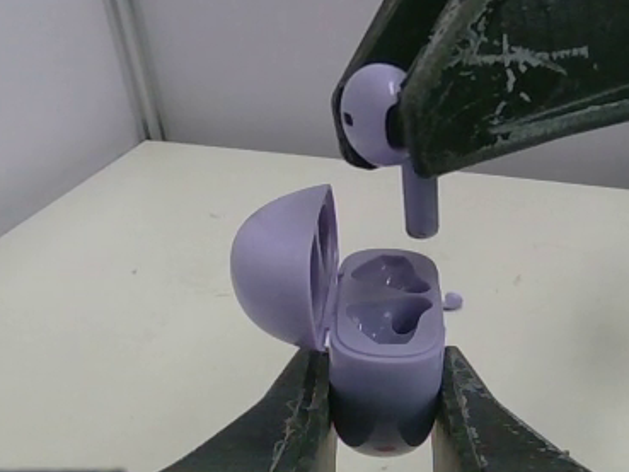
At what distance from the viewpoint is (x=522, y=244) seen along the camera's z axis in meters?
0.63

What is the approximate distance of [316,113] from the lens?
2.824ft

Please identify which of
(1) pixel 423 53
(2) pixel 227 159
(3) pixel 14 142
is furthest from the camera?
(2) pixel 227 159

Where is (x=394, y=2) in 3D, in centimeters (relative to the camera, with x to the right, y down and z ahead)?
(1.4, -3.9, 11.4)

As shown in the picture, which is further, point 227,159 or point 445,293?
point 227,159

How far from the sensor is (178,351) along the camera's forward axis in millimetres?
542

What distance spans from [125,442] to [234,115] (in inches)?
21.24

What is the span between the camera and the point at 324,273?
12.0cm

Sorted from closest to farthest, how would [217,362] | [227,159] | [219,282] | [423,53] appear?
[423,53] → [217,362] → [219,282] → [227,159]

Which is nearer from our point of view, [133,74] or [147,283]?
[147,283]

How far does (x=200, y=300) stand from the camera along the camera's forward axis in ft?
1.97

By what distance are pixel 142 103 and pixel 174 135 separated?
0.06 metres

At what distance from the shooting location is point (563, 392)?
1.493 ft

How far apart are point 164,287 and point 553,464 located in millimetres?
571

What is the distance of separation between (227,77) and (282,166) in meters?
0.15

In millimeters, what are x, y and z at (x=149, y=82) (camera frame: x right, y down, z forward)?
(-218, -204, 937)

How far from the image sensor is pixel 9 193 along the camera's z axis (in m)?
0.77

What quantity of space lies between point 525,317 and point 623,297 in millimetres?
90

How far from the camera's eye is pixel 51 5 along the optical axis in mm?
801

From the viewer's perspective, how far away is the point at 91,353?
552 millimetres

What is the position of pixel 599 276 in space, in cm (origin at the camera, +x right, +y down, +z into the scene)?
(25.2, 3.6, 56.7)

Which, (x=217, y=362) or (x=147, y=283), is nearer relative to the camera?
(x=217, y=362)

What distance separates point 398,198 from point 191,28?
0.36 metres
